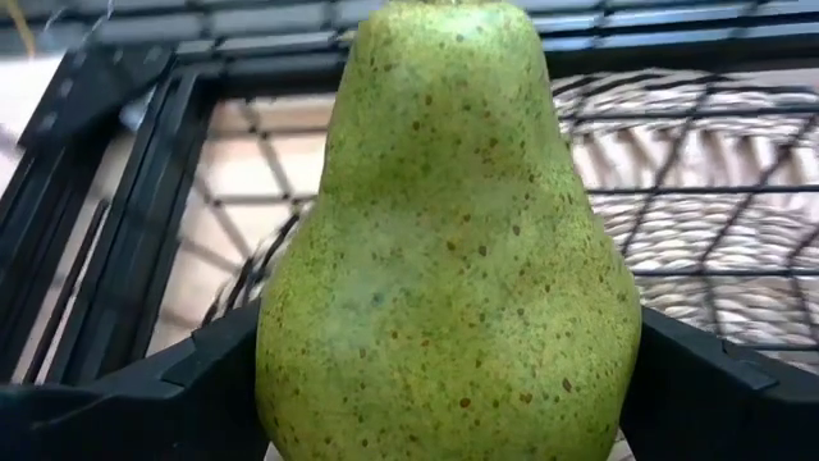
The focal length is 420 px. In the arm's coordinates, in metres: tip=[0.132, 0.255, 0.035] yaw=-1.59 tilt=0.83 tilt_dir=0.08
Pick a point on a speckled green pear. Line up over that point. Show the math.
Speckled green pear: at (447, 243)
Spot straight below the gripper: (450, 306)
Error right in the picture ~ 0.001 m
Error up in the picture ~ -0.005 m, ignoring height (the point only appears above the landing spot because of the viewpoint)
Picture right, in the arm's axes = (cos(yaw), sin(yaw)) = (cos(-1.59), sin(-1.59)) = (-0.019, -1.000)
Picture up, in the arm's axes = (-sin(yaw), cos(yaw)) = (1.000, -0.019)
Move = error right * picture right + error up * picture up = 0.001 * (-0.019, -1.000) + (-0.005) * (1.000, -0.019) = (-0.005, -0.001) m
Target = tip + move = (0.132, 0.255) + (-0.005, -0.001) = (0.127, 0.254) m
Distance to move = sqrt((-0.005)**2 + (-0.001)**2) = 0.005 m
Lined up before the move (within 0.02 m)? 0.005 < 0.02, so yes
